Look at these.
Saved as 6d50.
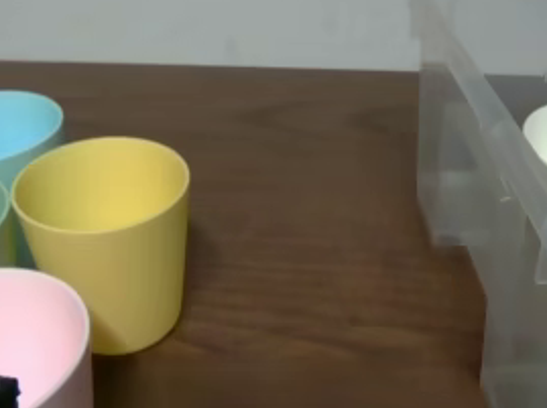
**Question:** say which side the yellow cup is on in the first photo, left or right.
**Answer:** Left.

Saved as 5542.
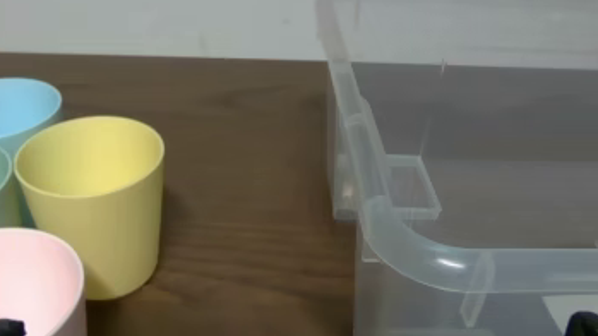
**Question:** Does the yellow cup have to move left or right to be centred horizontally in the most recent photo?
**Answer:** Right.

